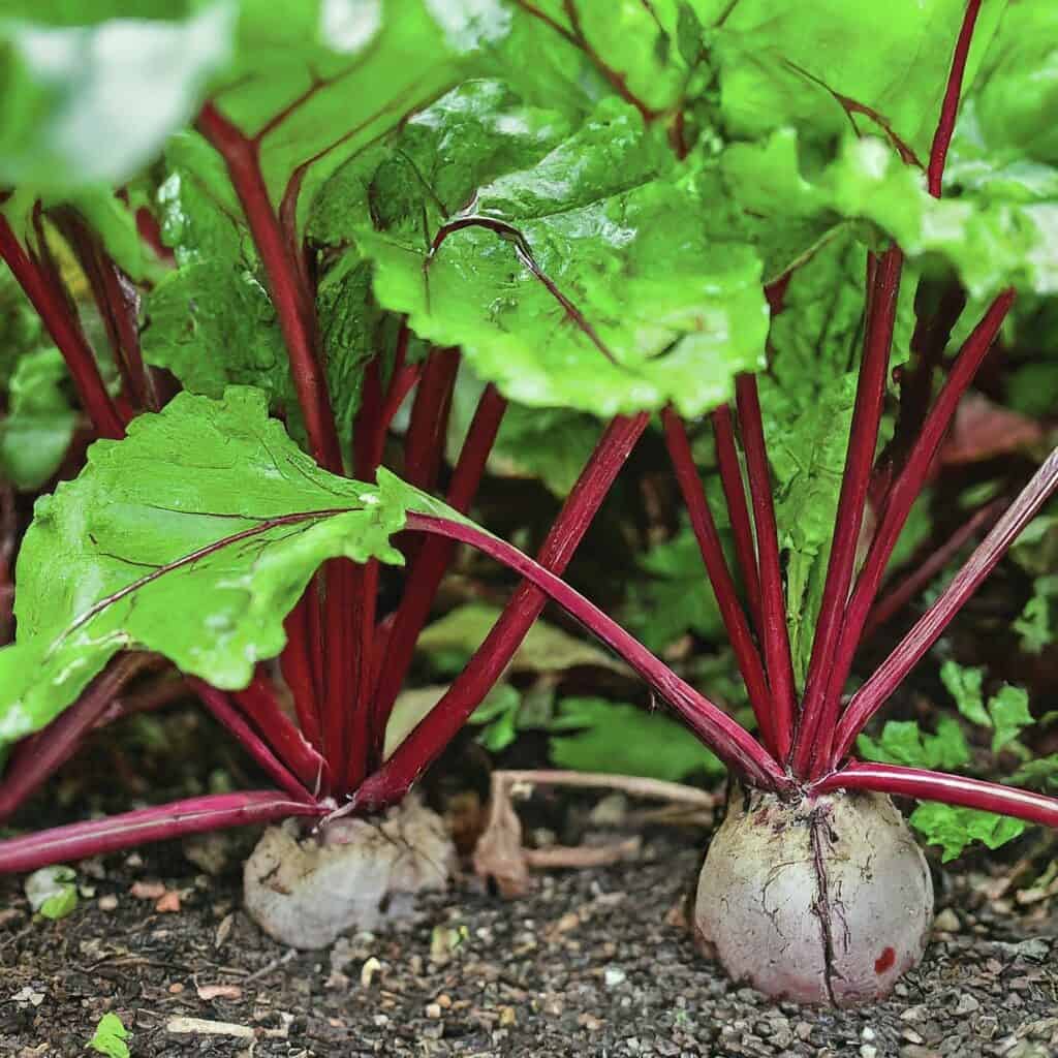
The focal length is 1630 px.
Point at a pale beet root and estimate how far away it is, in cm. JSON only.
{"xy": [814, 896], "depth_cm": 45.4}
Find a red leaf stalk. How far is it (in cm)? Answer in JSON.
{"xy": [851, 504], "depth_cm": 45.2}
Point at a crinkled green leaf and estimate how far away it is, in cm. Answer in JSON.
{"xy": [583, 255], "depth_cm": 43.0}
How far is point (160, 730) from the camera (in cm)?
60.3
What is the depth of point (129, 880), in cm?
53.0
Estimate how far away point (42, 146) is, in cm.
31.8
